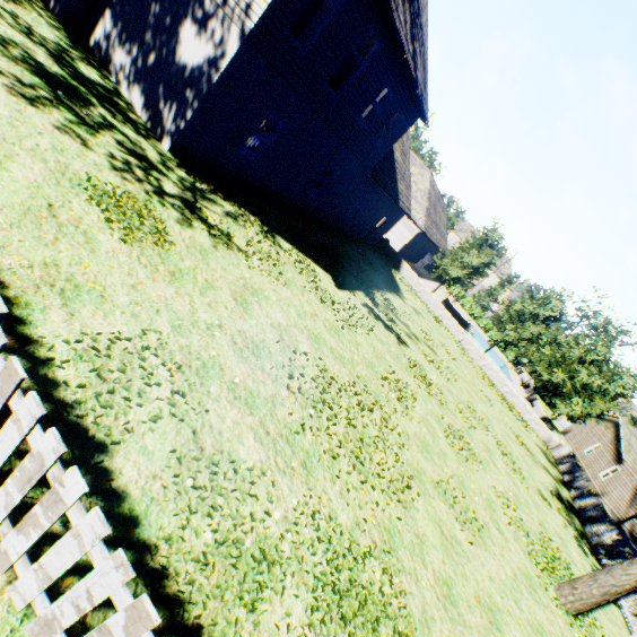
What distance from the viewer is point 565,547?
12.6 metres

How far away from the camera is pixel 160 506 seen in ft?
12.2

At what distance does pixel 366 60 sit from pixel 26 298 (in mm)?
12354

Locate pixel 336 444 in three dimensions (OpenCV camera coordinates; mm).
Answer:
(337, 2321, 6603)

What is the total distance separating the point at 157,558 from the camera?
3.38 meters

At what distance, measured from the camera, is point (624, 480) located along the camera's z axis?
87.1 ft

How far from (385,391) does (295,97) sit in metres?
9.42

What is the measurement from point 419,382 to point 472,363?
48.8ft

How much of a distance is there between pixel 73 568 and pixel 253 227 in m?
9.54

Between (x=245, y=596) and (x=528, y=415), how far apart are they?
2805cm

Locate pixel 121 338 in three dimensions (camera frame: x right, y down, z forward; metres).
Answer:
(-2.49, 0.26, 4.71)

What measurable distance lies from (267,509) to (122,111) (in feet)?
34.5

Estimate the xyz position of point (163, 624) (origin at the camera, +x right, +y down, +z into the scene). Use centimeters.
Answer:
(-131, 259, 308)

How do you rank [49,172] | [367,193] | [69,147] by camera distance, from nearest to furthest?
[49,172] → [69,147] → [367,193]

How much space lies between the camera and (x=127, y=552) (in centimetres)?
325

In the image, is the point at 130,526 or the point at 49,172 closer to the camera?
the point at 130,526

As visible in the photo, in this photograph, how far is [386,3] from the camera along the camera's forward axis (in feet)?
33.1

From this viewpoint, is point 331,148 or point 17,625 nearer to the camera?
point 17,625

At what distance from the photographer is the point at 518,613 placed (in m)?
7.26

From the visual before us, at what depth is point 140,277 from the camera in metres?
5.89

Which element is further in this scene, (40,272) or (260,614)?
(40,272)

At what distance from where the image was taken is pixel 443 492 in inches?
334

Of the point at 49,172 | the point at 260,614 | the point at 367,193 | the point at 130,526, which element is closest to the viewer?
the point at 130,526
